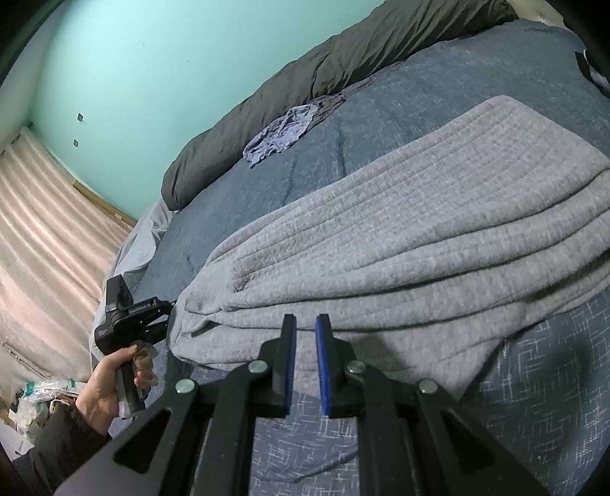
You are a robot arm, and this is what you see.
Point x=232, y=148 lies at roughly 0.798 m from the camera.
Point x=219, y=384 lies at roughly 0.071 m from the camera.
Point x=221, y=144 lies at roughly 0.813 m from the camera.
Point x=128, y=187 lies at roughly 1.378 m from the camera.
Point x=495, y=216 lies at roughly 0.097 m from the camera.
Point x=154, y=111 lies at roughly 0.931 m from the camera.
